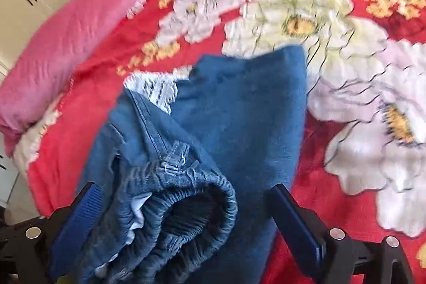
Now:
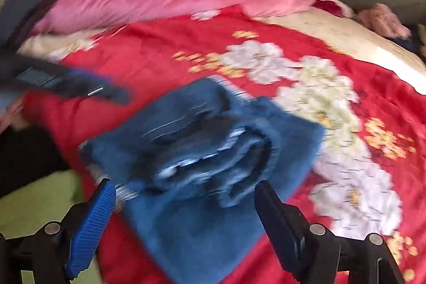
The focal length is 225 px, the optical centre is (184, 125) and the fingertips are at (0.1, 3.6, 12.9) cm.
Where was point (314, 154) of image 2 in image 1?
[303, 96]
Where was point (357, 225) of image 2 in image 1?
[420, 173]
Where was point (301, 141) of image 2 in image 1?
[273, 90]
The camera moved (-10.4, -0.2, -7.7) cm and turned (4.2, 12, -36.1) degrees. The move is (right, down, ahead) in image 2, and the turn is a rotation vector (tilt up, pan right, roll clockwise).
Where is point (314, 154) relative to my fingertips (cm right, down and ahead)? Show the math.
In image 1: (303, 96)
Lens distortion: too large to triangulate
Depth by eye ≈ 21.6 cm
Right of the camera ≈ 14.2 cm
Down from the camera ≈ 3.2 cm
Offset = (right, down, depth) - fingertips = (14.2, 3.2, 21.6) - (0.1, 3.6, 12.9) = (14.1, -0.4, 8.7) cm
Between the fingers? no
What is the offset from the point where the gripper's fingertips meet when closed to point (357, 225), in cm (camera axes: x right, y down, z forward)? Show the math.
In image 1: (420, 173)
Lens distortion: too large to triangulate
Depth by eye ≈ 16.7 cm
Right of the camera ≈ 18.1 cm
Down from the camera ≈ 10.5 cm
Offset = (right, down, depth) - fingertips = (18.1, 10.5, 16.7) - (0.1, 3.6, 12.9) = (18.0, 6.9, 3.8) cm
Between the fingers? no
